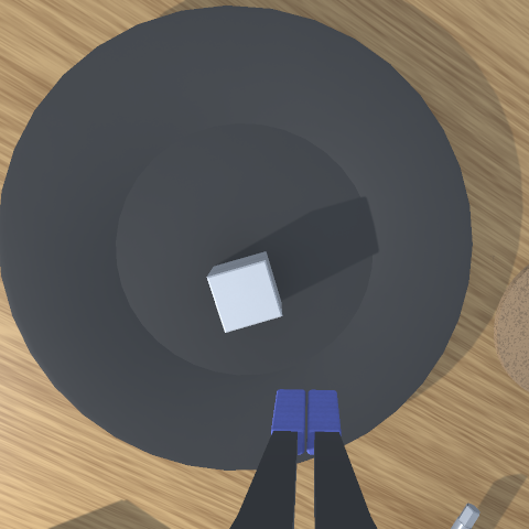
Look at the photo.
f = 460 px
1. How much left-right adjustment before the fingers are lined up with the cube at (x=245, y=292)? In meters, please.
Roughly 0.028 m to the left.
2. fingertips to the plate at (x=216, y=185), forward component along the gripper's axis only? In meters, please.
0.093 m forward.
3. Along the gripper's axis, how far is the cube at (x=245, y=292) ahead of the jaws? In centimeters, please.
Roughly 6.5 cm.
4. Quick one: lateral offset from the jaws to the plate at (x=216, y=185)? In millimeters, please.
Maybe 44 mm to the left.
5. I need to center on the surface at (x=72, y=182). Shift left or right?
I'd say left.
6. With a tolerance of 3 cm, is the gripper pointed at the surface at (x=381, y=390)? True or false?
False.
